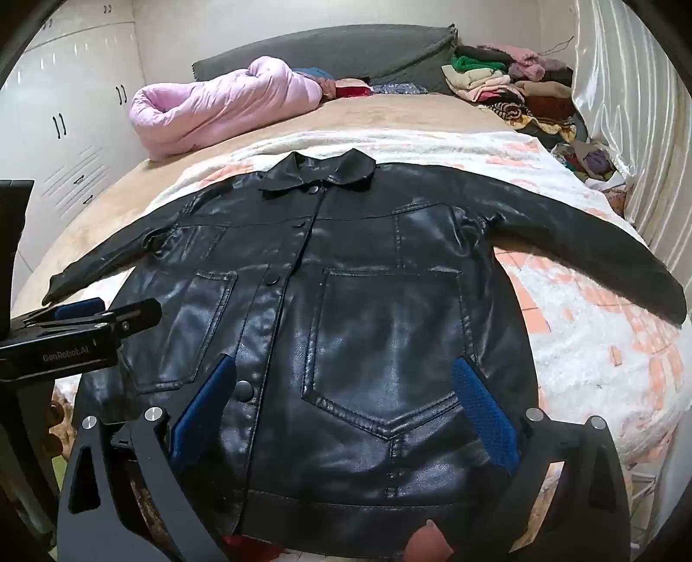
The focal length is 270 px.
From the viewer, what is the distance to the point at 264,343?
0.199 metres

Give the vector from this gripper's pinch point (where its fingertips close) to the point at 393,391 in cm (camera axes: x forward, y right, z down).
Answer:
(3.4, 3.2, 3.5)

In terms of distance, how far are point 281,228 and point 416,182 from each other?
199 mm

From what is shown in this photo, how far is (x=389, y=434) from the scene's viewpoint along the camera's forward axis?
0.145m

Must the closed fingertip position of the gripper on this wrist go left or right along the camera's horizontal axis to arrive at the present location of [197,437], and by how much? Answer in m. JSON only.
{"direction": "left", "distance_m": 0.050}

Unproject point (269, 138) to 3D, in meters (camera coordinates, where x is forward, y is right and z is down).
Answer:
(0.771, -0.249, -0.485)

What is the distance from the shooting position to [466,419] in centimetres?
14.0

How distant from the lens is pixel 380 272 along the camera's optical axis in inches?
9.58

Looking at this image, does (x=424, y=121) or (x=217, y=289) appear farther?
(x=424, y=121)

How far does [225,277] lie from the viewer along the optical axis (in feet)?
0.835

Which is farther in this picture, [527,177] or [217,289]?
[527,177]

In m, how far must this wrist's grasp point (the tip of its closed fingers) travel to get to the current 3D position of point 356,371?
0.054

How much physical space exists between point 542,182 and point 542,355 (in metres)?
0.409

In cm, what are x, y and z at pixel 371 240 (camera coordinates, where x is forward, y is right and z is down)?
(28.5, 2.9, -4.6)

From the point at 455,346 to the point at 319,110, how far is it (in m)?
1.263

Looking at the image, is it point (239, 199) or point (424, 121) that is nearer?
point (239, 199)

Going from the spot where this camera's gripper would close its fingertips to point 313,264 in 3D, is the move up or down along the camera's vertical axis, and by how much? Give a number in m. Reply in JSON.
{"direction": "up", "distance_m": 0.055}

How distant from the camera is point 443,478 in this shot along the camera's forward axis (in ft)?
0.390

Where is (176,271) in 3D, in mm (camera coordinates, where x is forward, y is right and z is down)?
(276, -203, -14)

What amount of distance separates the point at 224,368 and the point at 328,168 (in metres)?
0.408

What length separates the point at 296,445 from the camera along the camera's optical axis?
5.83 inches

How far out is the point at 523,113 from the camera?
3.517 ft

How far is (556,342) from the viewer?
17.1cm

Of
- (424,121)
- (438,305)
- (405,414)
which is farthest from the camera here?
(424,121)

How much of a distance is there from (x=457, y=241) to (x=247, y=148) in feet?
2.068

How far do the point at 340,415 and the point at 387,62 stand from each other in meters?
2.099

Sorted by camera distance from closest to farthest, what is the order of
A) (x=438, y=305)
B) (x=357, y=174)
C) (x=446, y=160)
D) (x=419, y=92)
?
(x=438, y=305)
(x=357, y=174)
(x=446, y=160)
(x=419, y=92)
